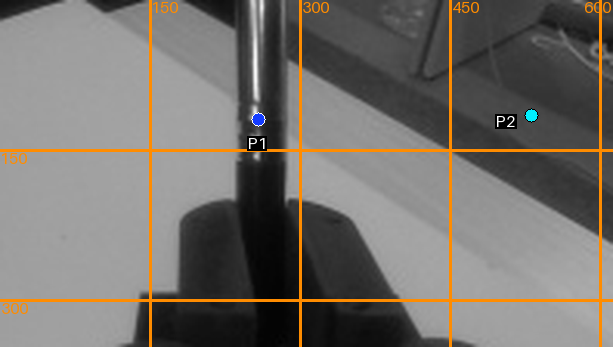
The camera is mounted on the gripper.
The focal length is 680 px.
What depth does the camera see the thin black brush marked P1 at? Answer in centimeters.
roughly 9.0 cm
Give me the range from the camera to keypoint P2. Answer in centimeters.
roughly 183.4 cm
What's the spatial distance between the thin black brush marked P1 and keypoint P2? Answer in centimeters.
roughly 183.9 cm
